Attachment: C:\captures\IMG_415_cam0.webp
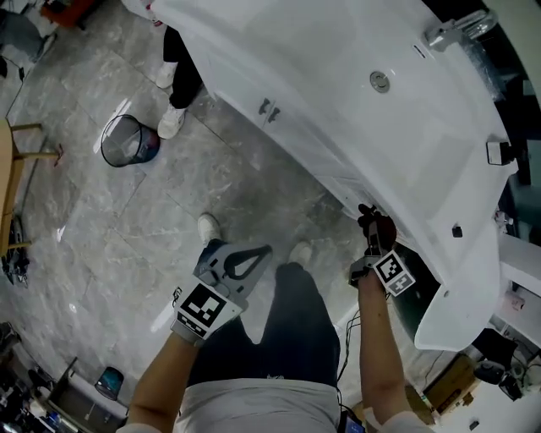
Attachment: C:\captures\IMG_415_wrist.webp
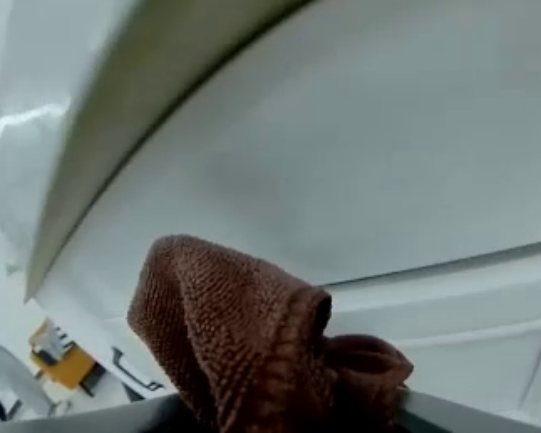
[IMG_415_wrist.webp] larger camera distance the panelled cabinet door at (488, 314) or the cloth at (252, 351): The panelled cabinet door.
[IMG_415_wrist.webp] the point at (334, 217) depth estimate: 0.094m.
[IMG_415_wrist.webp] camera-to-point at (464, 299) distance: 0.089m.
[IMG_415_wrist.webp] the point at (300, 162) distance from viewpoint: 0.087m.
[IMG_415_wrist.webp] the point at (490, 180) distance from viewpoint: 0.065m.
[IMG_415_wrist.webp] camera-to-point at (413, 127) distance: 0.068m.
